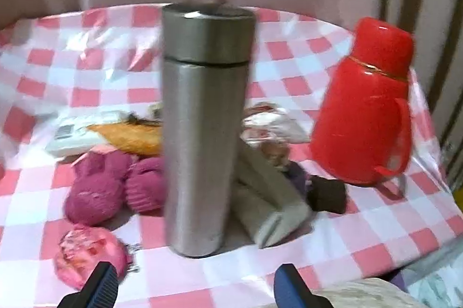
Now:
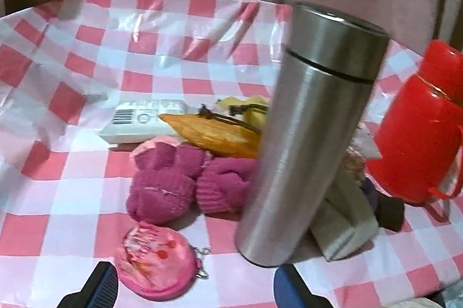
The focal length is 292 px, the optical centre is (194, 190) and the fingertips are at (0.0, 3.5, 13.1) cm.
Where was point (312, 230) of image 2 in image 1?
[239, 218]
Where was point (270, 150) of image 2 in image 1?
[170, 146]
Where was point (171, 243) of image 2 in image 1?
[102, 240]
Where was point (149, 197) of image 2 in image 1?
[80, 201]
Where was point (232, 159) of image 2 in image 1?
[154, 159]
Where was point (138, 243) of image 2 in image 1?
[72, 243]
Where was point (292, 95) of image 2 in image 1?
[172, 92]
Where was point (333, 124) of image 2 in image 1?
[219, 113]
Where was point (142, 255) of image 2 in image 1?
[75, 253]
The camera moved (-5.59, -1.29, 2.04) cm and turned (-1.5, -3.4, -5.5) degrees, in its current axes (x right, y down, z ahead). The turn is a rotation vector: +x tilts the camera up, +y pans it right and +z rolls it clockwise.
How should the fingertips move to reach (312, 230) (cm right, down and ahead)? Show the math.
In image 1: (239, 218)
Lens distortion: too large to triangulate
Estimated depth ≈ 27.5 cm
Right of the camera ≈ 11.8 cm
Down from the camera ≈ 4.0 cm
Offset = (right, down, depth) - fingertips = (11.8, 4.0, 27.5) - (0.0, 3.5, 13.1) = (11.8, 0.5, 14.4) cm
Would closing now pinch that exact spot? no
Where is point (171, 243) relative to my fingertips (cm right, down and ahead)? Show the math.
In image 1: (102, 240)
Lens distortion: too large to triangulate
Estimated depth ≈ 25.6 cm
Right of the camera = (x - centre x) * depth / focal length = (171 - 194) * 25.6 / 292 = -2.0 cm
Down from the camera = (y - centre y) * depth / focal length = (243 - 190) * 25.6 / 292 = 4.6 cm
Offset = (right, down, depth) - fingertips = (-2.0, 4.6, 25.6) - (0.0, 3.5, 13.1) = (-2.0, 1.1, 12.5) cm
Would closing now pinch that exact spot? no
